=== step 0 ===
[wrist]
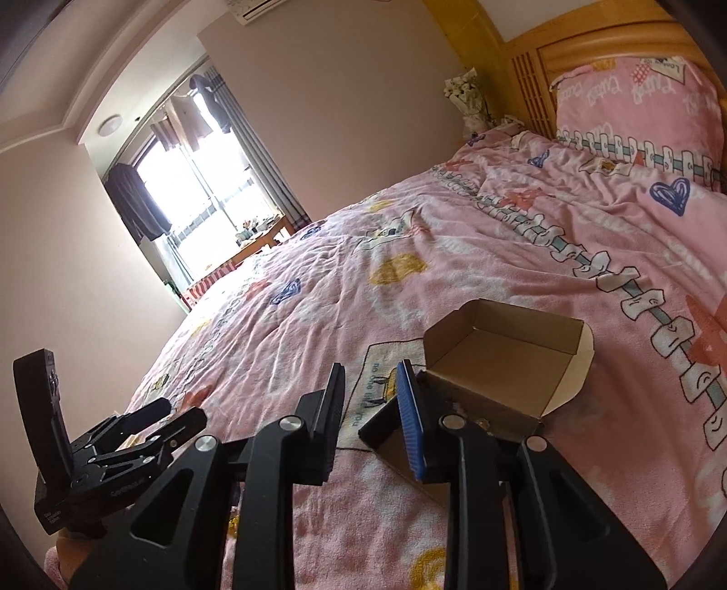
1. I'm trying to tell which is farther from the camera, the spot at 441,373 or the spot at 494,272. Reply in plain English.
From the camera's viewpoint, the farther of the spot at 441,373 and the spot at 494,272 is the spot at 494,272.
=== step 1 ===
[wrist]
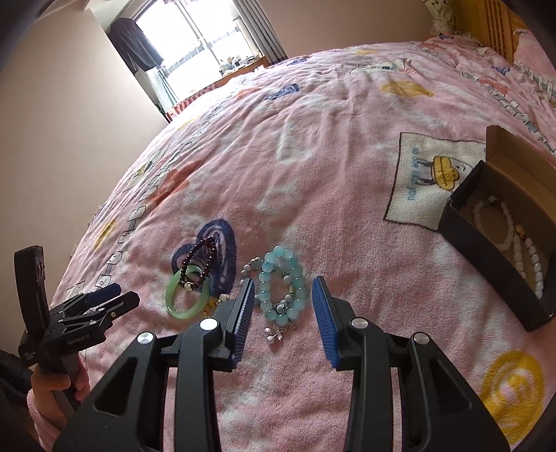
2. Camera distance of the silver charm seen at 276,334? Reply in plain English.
The range from the camera to the silver charm seen at 276,334 is 18.4 centimetres.
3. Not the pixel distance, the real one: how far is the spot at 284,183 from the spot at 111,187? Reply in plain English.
The distance from the spot at 284,183 to the spot at 111,187 is 181.3 centimetres.
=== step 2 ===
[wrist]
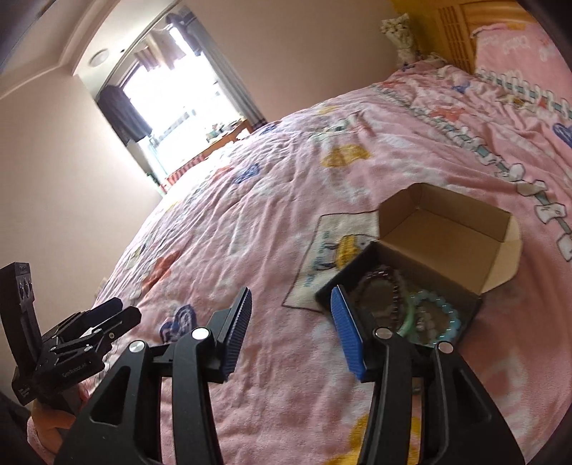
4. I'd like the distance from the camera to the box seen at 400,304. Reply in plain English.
The photo places the box seen at 400,304 at a depth of 19.4 centimetres.
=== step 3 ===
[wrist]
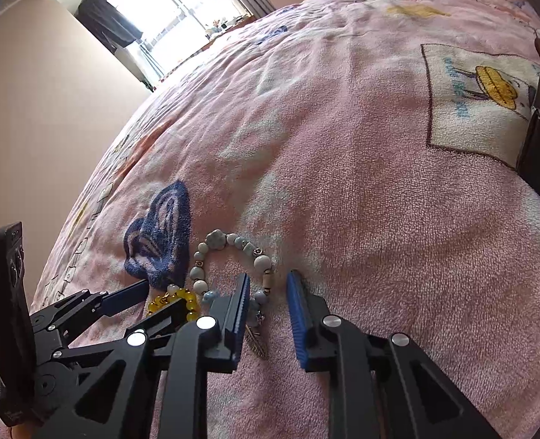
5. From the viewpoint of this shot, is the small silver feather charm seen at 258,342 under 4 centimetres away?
nope
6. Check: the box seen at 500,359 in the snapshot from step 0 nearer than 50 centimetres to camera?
yep
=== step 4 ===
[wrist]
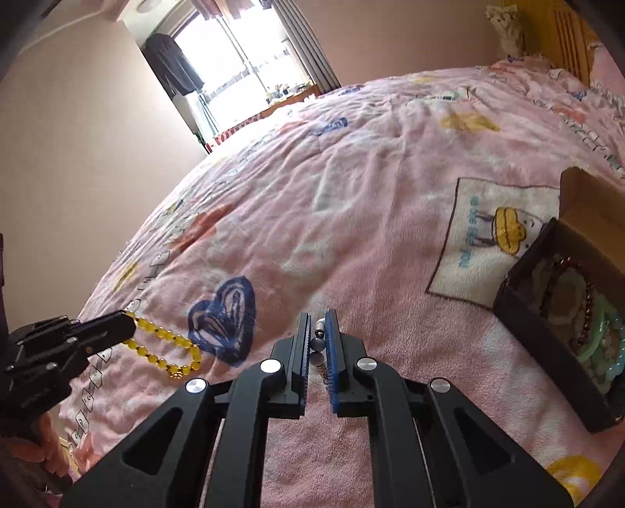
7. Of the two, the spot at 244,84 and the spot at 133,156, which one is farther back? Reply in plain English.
Measured from the camera, the farther of the spot at 244,84 and the spot at 133,156 is the spot at 244,84.
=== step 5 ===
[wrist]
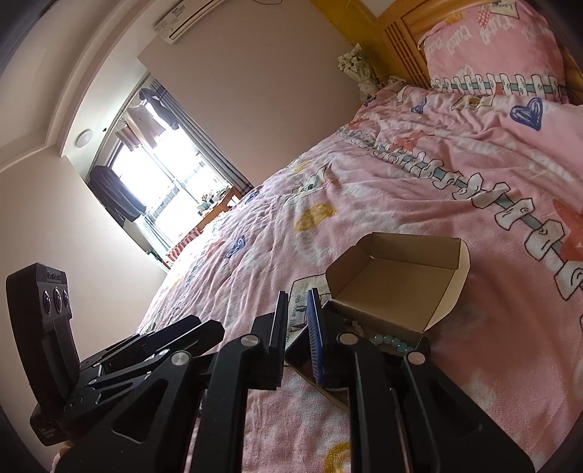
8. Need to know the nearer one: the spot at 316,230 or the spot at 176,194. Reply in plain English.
Looking at the spot at 316,230 and the spot at 176,194, the camera sits closer to the spot at 316,230.
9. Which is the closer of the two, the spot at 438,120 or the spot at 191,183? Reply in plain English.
When the spot at 438,120 and the spot at 191,183 are compared by distance to the camera, the closer is the spot at 438,120.
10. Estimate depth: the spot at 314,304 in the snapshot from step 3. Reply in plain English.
Relative to the camera, the spot at 314,304 in the snapshot from step 3 sits at a depth of 8.6 centimetres.
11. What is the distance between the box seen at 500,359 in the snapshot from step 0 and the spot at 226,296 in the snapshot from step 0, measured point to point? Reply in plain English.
The direct distance between the box seen at 500,359 in the snapshot from step 0 and the spot at 226,296 in the snapshot from step 0 works out to 112.5 centimetres.
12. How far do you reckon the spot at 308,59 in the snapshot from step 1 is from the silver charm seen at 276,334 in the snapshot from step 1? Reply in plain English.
The distance of the spot at 308,59 in the snapshot from step 1 from the silver charm seen at 276,334 in the snapshot from step 1 is about 120.6 centimetres.
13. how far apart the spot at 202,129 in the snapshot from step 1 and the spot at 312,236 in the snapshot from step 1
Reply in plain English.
The Euclidean distance from the spot at 202,129 in the snapshot from step 1 to the spot at 312,236 in the snapshot from step 1 measures 59.2 centimetres.
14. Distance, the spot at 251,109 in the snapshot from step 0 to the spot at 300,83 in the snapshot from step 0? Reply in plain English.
From the spot at 251,109 in the snapshot from step 0 to the spot at 300,83 in the snapshot from step 0 it is 39.8 centimetres.
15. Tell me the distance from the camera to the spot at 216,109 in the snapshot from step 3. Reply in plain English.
Relative to the camera, the spot at 216,109 in the snapshot from step 3 sits at a depth of 27.1 centimetres.
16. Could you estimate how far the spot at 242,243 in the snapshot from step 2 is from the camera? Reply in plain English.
The estimated depth of the spot at 242,243 in the snapshot from step 2 from the camera is 43.8 centimetres.
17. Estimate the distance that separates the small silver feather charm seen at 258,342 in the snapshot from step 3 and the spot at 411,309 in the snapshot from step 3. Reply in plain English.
distance from the small silver feather charm seen at 258,342 in the snapshot from step 3 to the spot at 411,309 in the snapshot from step 3 is roughly 7.5 centimetres
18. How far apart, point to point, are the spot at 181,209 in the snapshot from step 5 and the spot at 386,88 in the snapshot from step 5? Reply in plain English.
The 3D distance between the spot at 181,209 in the snapshot from step 5 and the spot at 386,88 in the snapshot from step 5 comes to 285.3 centimetres.
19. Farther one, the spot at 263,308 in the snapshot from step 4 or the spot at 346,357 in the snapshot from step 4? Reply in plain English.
Of the spot at 263,308 in the snapshot from step 4 and the spot at 346,357 in the snapshot from step 4, the one farther from the camera is the spot at 263,308 in the snapshot from step 4.
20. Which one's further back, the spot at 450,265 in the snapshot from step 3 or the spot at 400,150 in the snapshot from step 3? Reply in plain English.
Of the pair the spot at 450,265 in the snapshot from step 3 and the spot at 400,150 in the snapshot from step 3, the one farther out is the spot at 400,150 in the snapshot from step 3.
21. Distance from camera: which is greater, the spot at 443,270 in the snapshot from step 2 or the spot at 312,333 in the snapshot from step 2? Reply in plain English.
When the spot at 443,270 in the snapshot from step 2 and the spot at 312,333 in the snapshot from step 2 are compared by camera distance, the farther is the spot at 312,333 in the snapshot from step 2.
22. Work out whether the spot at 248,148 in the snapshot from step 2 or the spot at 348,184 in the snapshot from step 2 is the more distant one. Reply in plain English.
Of the spot at 248,148 in the snapshot from step 2 and the spot at 348,184 in the snapshot from step 2, the one with the larger depth is the spot at 248,148 in the snapshot from step 2.
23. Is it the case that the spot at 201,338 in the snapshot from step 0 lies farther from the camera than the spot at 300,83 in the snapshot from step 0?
nope
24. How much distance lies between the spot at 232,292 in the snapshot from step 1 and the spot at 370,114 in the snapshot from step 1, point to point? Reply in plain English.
The real-world distance between the spot at 232,292 in the snapshot from step 1 and the spot at 370,114 in the snapshot from step 1 is approximately 36.2 centimetres.
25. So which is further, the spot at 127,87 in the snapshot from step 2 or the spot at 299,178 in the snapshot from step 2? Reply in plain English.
Checking the spot at 127,87 in the snapshot from step 2 against the spot at 299,178 in the snapshot from step 2, the farther from the camera turns out to be the spot at 127,87 in the snapshot from step 2.
